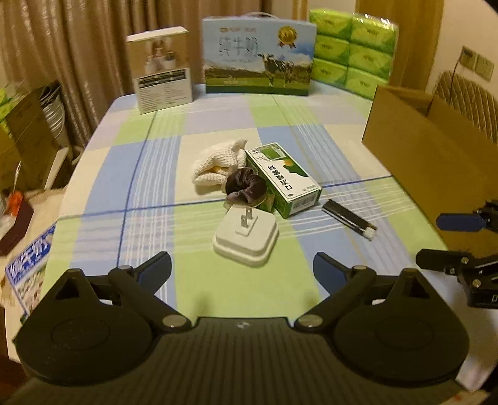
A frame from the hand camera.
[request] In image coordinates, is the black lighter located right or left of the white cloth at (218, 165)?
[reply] right
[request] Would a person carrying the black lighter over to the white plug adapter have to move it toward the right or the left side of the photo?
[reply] left
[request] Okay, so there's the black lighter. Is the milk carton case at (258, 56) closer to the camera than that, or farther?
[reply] farther
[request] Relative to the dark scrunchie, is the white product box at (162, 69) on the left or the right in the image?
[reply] left
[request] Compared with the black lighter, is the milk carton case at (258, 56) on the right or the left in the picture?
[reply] left
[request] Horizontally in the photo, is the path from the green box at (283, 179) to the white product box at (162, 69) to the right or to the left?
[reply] left
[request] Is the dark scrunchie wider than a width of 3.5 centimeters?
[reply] yes
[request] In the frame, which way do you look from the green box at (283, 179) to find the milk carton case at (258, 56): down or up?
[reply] up
